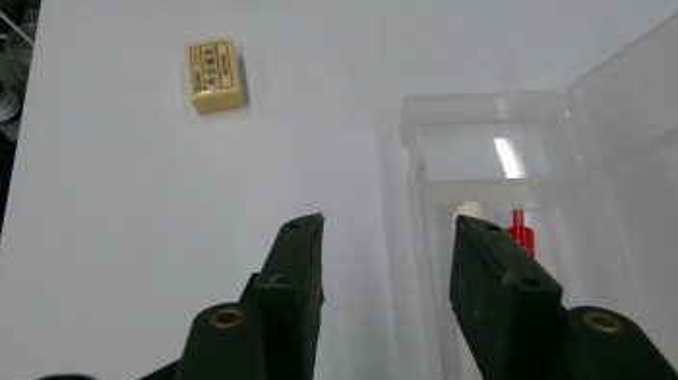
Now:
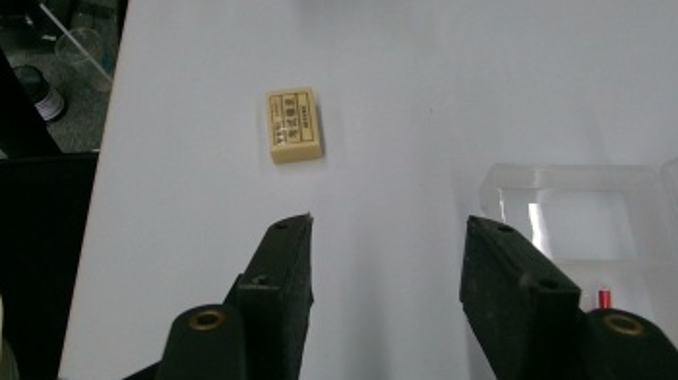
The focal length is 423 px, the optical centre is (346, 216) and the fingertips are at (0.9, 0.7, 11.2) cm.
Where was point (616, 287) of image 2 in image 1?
[531, 208]
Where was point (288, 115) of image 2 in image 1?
[207, 64]
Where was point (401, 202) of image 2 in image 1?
[324, 143]
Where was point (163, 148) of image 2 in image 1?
[86, 107]
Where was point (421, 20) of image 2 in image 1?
out of view
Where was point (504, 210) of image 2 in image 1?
[422, 143]
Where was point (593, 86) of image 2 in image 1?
[505, 21]
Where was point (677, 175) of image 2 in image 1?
[580, 94]
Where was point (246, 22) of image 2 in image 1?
out of view
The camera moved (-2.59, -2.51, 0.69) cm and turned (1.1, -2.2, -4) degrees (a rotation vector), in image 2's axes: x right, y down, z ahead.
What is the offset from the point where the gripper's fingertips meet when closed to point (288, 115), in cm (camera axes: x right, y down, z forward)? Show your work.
Match in image 1: (207, 64)
Lens distortion: small
Corrected for the turn = (207, 64) rotated by (-1.1, 2.2, 4) degrees = (236, 66)
Disparity in x = 236 - 288 = -52 px
Pixels from centre = 236 - 346 = -110 px
Depth = (focal length × move right - pixels from centre × move ahead) / disparity = (423 × (-2.59) - (-110) × 0.69) / (-52) = (-1095.57 - (-75.9)) / (-52) = -1019.67 / (-52) = 19.6 cm
Right of the camera = (x - centre x) × depth / focal length = (288 - 346) × 19.6 / 423 = -2.7 cm
Down from the camera = (y - centre y) × depth / focal length = (115 - 216) × 19.6 / 423 = -4.7 cm
Offset = (right, down, depth) - fingertips = (-2.7, -4.7, 19.6) - (0.9, 0.7, 11.2) = (-3.6, -5.4, 8.4) cm
Would closing now pinch that exact spot? no
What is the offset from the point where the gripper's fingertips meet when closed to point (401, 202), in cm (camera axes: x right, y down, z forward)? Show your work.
Match in image 1: (324, 143)
Lens distortion: small
Corrected for the turn = (324, 143) rotated by (-1.1, 2.2, 4) degrees = (345, 151)
Disparity in x = 345 - 401 = -56 px
Pixels from centre = 345 - 346 = -1 px
Depth = (focal length × move right - pixels from centre × move ahead) / disparity = (423 × (-2.59) - (-1) × 0.69) / (-56) = (-1095.57 - (-0.69)) / (-56) = -1094.88 / (-56) = 19.6 cm
Right of the camera = (x - centre x) × depth / focal length = (401 - 346) × 19.6 / 423 = 2.5 cm
Down from the camera = (y - centre y) × depth / focal length = (202 - 216) × 19.6 / 423 = -0.6 cm
Offset = (right, down, depth) - fingertips = (2.5, -0.6, 19.6) - (0.9, 0.7, 11.2) = (1.6, -1.3, 8.4) cm
Would closing now pinch that exact spot? no
